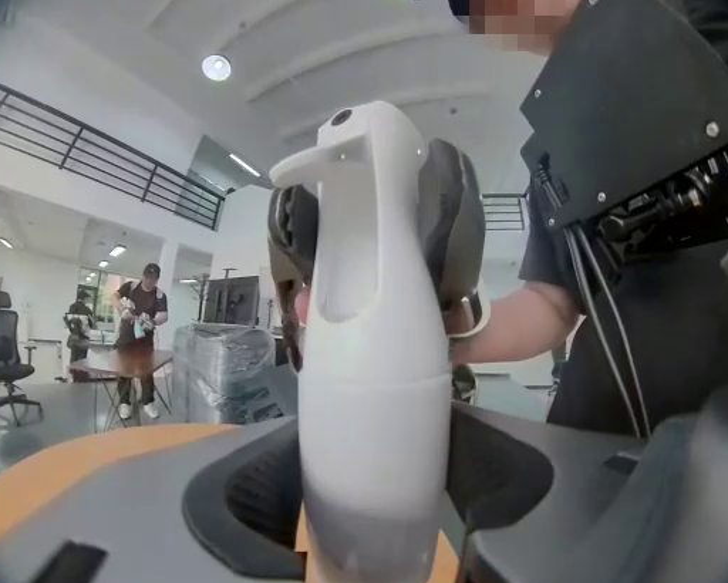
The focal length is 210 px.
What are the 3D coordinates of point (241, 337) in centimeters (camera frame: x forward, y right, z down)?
(163.6, -102.9, 38.0)

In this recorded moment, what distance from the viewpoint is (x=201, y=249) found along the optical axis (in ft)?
15.765

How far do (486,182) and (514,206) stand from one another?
3703 millimetres

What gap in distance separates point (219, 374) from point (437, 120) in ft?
26.641

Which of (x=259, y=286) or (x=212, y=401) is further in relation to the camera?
(x=259, y=286)

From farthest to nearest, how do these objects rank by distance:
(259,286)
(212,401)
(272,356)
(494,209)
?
(494,209) → (259,286) → (272,356) → (212,401)

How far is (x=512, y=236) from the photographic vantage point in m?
4.669

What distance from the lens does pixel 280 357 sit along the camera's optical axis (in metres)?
2.418

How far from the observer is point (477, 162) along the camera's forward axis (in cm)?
702.5

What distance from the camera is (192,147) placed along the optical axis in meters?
4.390

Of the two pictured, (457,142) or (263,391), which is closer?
(263,391)

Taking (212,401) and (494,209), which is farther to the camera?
(494,209)

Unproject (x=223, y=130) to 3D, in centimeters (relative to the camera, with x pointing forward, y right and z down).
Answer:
(499.8, -423.5, -491.8)

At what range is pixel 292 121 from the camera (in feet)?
19.947

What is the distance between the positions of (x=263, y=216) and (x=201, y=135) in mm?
3582

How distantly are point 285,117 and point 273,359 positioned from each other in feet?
25.571

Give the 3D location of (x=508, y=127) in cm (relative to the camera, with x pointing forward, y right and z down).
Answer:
(508.0, 451.0, -527.3)

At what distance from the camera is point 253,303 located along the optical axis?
3588mm

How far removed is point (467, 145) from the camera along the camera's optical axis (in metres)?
6.370

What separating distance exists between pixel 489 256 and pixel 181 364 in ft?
19.381

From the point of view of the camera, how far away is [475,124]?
540.9cm

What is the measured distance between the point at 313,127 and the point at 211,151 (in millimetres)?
3562

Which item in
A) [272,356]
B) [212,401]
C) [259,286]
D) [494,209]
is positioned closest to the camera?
[212,401]
